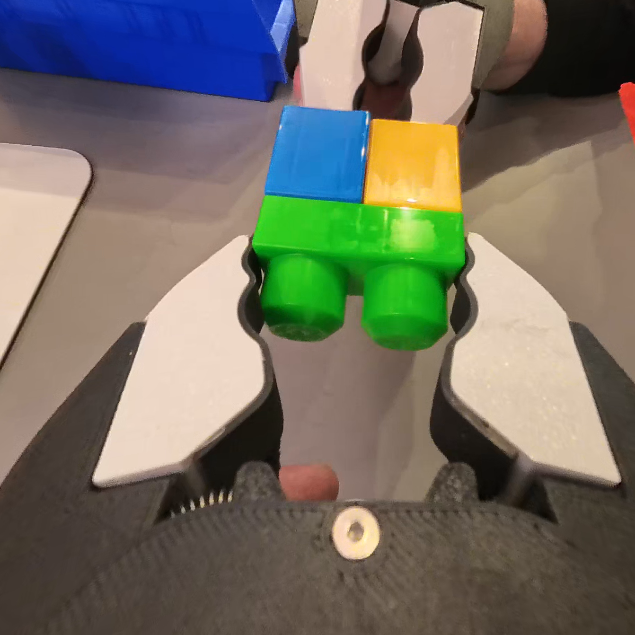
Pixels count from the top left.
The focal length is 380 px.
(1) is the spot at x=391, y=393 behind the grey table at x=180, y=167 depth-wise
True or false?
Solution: False
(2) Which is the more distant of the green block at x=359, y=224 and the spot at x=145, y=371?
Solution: Probably the green block at x=359, y=224.
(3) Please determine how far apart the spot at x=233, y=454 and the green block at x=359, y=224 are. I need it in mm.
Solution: Close to 69 mm.
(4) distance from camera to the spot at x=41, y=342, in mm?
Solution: It's about 256 mm away.
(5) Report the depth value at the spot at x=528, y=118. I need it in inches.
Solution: Roughly 11.5 in from the viewpoint.
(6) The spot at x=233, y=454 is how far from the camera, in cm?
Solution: That's 7.3 cm.
